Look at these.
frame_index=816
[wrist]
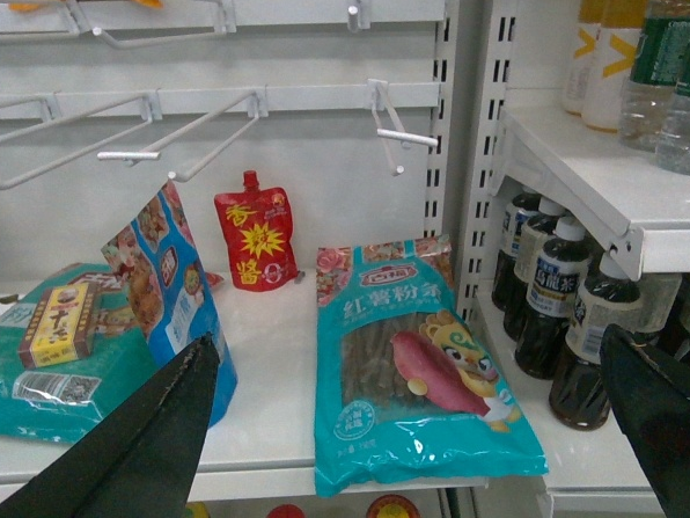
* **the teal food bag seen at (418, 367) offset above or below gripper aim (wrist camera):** 27.0 cm down
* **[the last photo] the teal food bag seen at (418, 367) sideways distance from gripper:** 4.9 cm right
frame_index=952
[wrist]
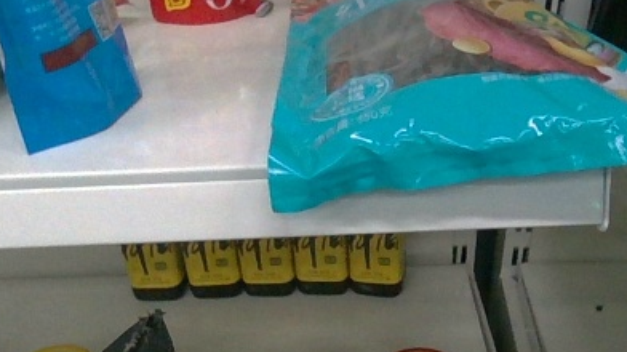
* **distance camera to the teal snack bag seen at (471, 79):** 30.5 cm
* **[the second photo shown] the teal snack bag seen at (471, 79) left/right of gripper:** Right
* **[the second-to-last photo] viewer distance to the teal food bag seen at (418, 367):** 46.9 cm
